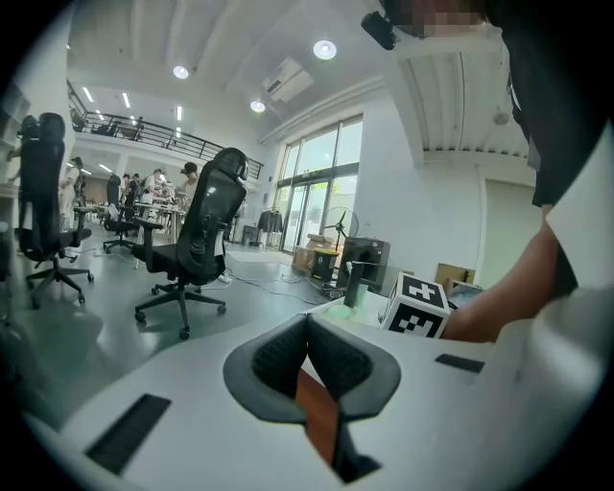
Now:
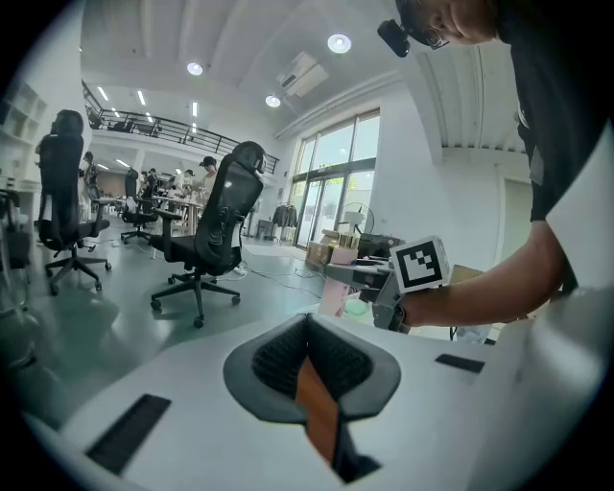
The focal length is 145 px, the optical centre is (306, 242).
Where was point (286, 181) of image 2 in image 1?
[271, 186]
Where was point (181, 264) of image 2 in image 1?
[164, 274]
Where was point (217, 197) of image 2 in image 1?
[198, 204]
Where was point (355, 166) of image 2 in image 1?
[339, 171]
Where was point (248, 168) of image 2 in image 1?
[230, 174]
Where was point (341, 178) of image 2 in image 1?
[325, 183]
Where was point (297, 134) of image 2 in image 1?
[282, 139]
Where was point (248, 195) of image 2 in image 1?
[232, 201]
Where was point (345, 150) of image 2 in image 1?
[329, 155]
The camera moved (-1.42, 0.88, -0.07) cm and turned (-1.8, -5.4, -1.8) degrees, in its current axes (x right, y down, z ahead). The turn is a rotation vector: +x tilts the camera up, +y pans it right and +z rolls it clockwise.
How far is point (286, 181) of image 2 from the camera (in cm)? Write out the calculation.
Match in image 1: (271, 186)
Lens distortion: small
Without the rotation = (271, 186) rotated by (1.8, 5.4, 1.8) degrees = (287, 181)
Parallax in x = 287 - 286 = 1 px, too small to triangulate
Depth by eye: about 568.0 cm
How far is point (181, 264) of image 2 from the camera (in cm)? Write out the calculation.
Match in image 1: (164, 274)
Lens distortion: too large to triangulate
Depth by eye: about 146.2 cm
